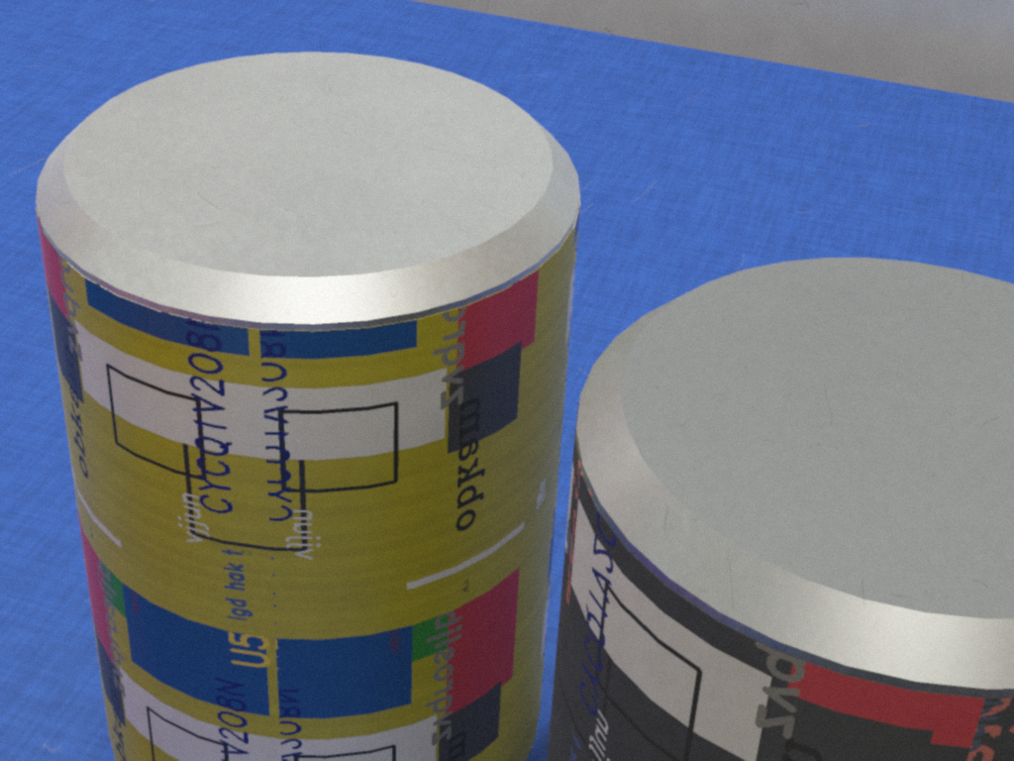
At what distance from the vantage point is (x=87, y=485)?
0.228 m

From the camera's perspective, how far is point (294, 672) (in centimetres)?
22.7

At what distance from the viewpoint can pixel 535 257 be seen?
20.8 centimetres

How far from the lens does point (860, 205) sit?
0.447m

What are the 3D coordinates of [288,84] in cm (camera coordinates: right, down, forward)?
(-3.2, -4.3, 23.9)

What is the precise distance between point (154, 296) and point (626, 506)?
0.076 meters

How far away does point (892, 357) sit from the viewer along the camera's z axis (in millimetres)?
165

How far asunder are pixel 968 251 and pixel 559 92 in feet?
0.451

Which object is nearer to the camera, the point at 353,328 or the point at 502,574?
the point at 353,328

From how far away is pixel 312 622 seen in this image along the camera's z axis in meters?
0.222

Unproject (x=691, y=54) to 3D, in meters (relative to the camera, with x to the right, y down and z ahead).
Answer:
(0.060, -0.106, 0.527)

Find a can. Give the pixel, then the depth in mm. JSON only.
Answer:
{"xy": [314, 405], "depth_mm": 201}

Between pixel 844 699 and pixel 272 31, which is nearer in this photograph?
pixel 844 699

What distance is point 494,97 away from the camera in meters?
0.238

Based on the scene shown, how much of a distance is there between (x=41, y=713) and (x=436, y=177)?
129 millimetres

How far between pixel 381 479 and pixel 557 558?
0.117 m

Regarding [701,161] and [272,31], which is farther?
[272,31]

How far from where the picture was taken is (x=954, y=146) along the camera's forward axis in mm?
480
